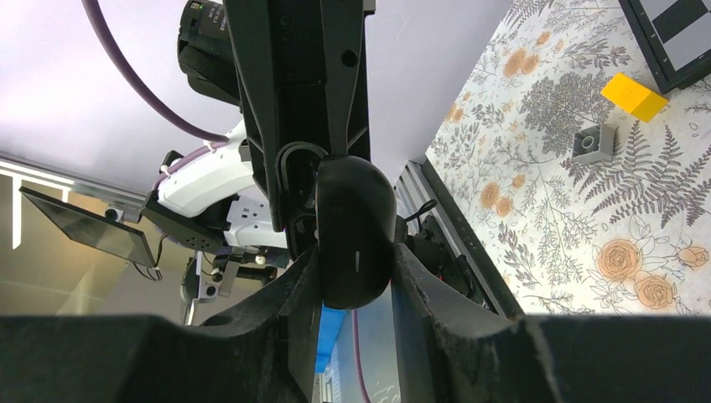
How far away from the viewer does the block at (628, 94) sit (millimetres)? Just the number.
344

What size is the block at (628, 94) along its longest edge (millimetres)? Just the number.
53

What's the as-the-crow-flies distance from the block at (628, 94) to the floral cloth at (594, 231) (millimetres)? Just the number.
135

